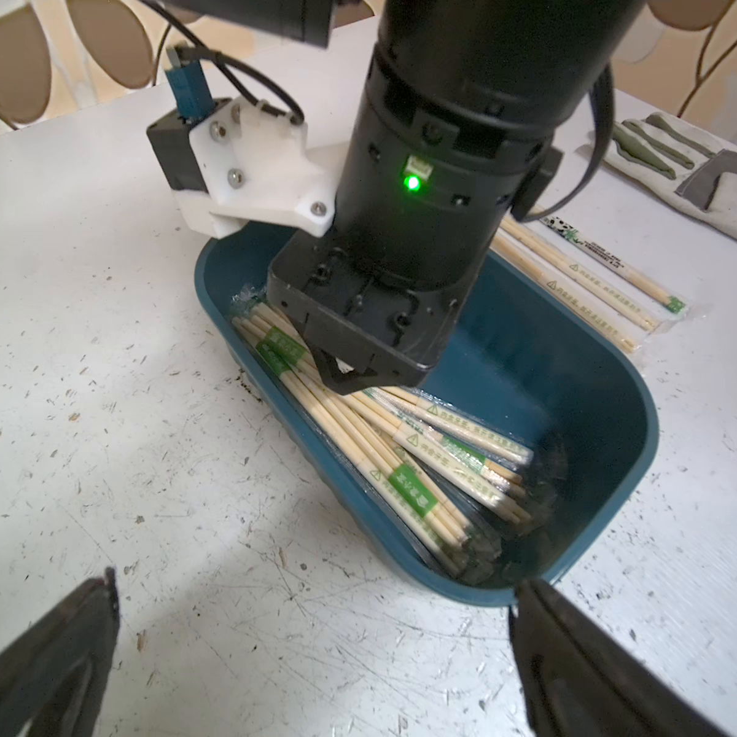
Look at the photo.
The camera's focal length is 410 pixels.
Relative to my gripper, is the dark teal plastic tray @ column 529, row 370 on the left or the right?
Right.

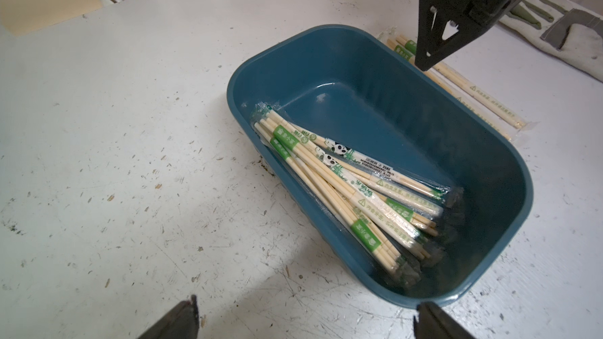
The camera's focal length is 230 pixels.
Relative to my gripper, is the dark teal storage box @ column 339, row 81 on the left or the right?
Right.

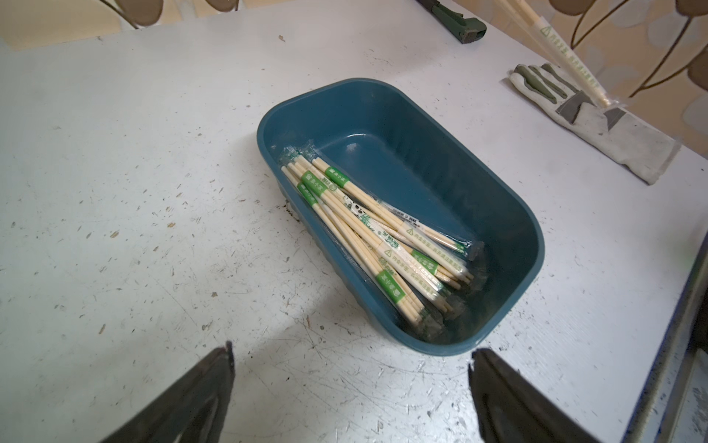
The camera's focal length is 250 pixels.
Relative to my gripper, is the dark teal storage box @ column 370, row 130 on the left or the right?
Right.

